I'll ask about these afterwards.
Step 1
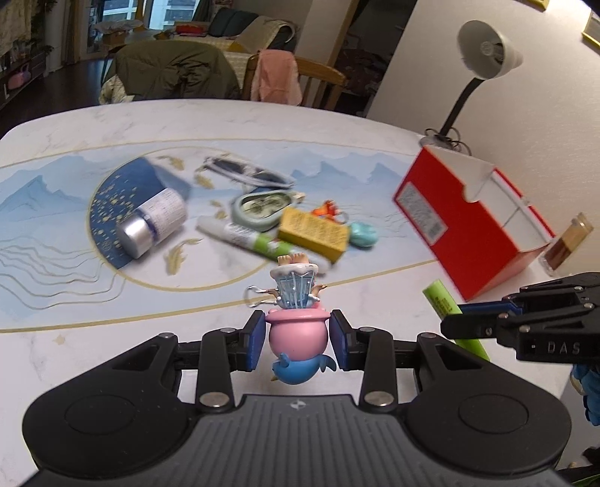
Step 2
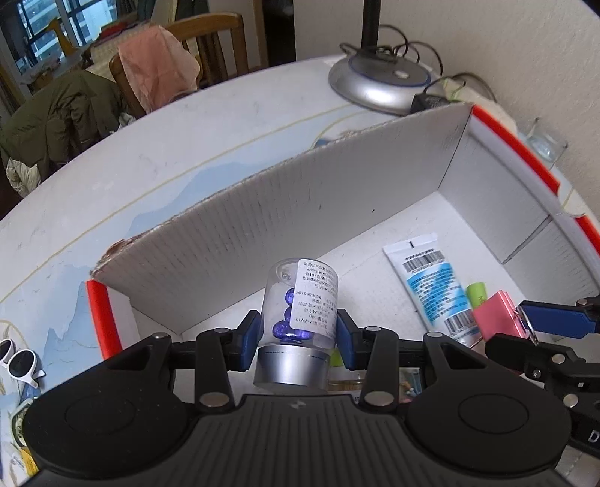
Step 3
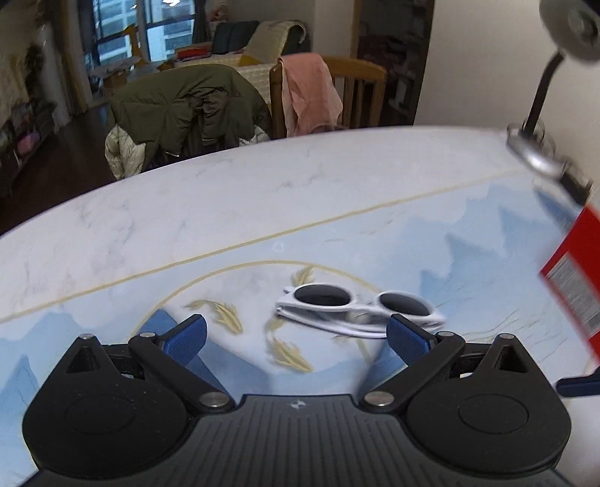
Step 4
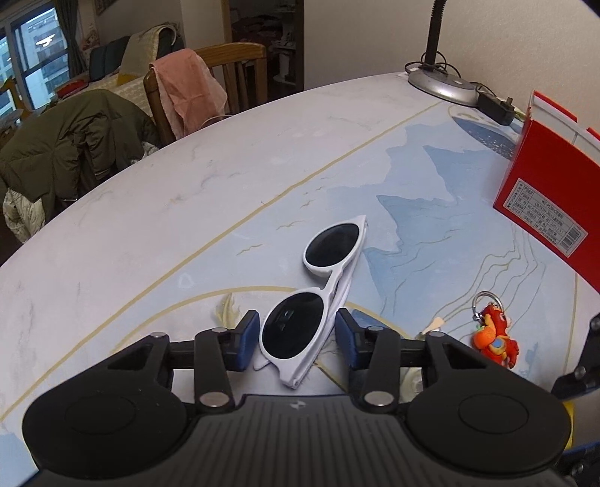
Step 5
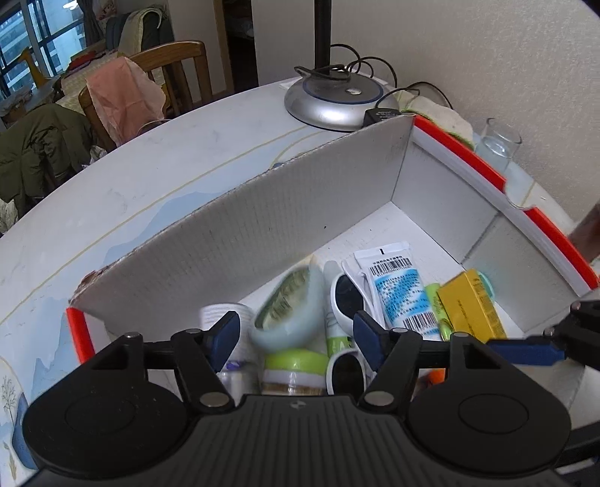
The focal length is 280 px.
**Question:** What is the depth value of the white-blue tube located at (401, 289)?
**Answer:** about 21.2 cm

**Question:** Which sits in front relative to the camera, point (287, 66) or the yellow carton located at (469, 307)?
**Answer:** the yellow carton located at (469, 307)

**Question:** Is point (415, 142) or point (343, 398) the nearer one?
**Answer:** point (343, 398)

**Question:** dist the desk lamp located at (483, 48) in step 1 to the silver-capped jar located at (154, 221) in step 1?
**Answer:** about 72.1 cm

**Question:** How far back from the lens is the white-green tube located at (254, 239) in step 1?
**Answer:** about 28.2 cm

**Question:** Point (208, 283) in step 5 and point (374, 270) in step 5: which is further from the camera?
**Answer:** point (374, 270) in step 5

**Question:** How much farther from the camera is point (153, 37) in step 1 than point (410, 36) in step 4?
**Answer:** 175.6 cm

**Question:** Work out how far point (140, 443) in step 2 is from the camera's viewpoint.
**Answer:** about 4.1 cm

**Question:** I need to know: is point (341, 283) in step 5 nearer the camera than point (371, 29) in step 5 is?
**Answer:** yep

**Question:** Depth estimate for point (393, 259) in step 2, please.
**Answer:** about 21.9 cm

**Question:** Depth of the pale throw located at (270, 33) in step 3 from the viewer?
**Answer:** about 158.2 cm

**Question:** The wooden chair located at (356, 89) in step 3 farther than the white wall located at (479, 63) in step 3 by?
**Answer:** about 35.8 cm

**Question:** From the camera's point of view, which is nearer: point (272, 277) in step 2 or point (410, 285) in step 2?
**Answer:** point (272, 277) in step 2

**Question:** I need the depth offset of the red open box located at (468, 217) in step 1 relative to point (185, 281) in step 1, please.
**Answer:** about 7.4 cm

